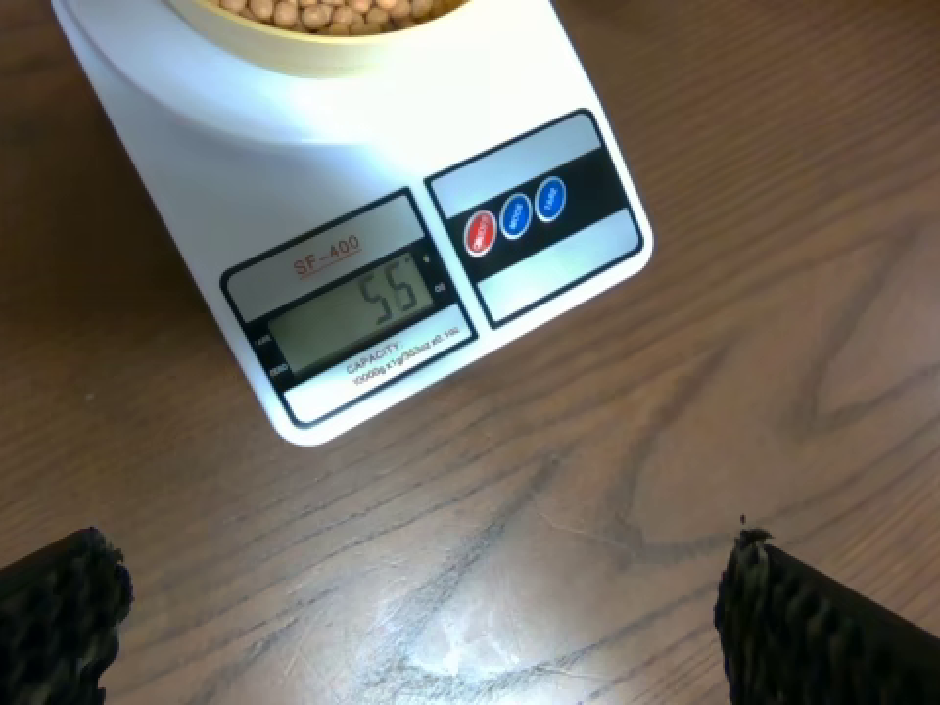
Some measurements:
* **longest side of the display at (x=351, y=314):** 5.1 centimeters
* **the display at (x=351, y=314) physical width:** 1.9 centimeters
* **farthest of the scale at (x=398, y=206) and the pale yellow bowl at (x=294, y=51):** the scale
